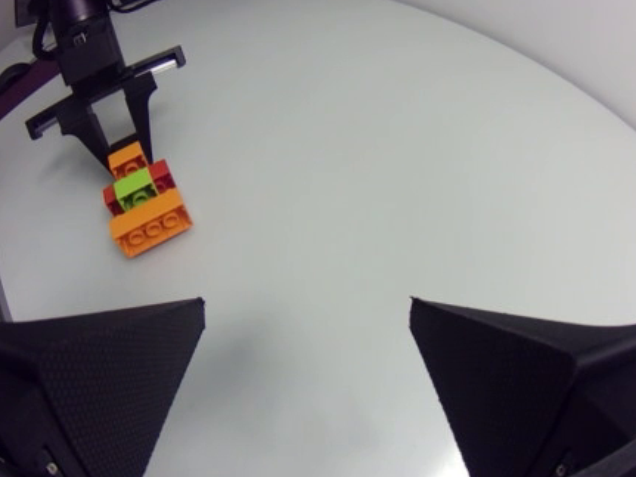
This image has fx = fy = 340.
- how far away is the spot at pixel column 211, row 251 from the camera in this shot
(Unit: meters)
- 0.270m.
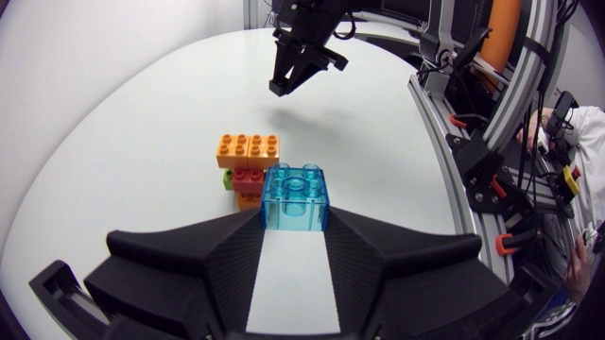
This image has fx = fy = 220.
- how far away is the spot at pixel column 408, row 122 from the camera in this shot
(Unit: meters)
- 0.397m.
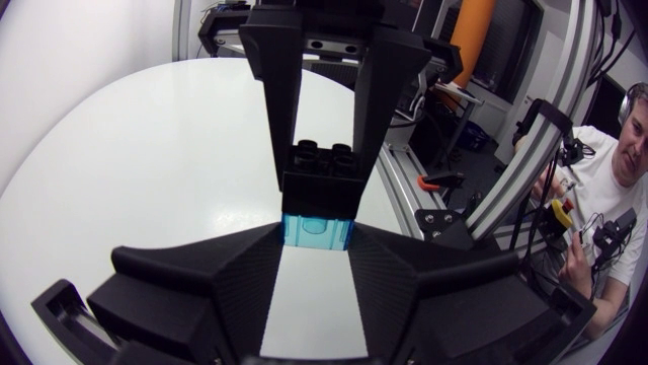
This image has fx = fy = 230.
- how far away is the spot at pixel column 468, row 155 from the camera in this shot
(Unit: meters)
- 2.267m.
